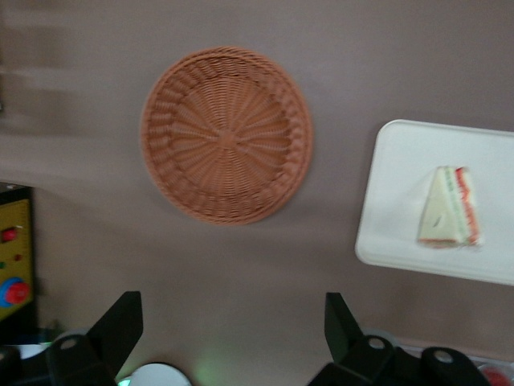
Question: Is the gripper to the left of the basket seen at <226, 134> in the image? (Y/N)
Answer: N.

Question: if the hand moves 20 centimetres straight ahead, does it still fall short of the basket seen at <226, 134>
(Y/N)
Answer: Y.

